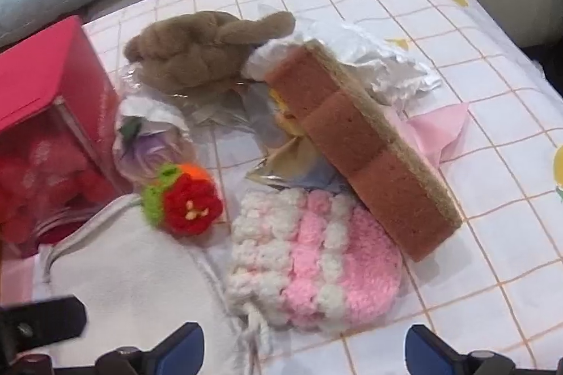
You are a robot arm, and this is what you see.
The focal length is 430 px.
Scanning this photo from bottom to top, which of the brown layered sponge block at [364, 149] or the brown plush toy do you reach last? the brown plush toy
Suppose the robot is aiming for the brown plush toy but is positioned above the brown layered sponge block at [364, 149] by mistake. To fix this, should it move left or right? left
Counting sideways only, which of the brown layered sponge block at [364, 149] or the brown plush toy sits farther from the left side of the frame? the brown layered sponge block
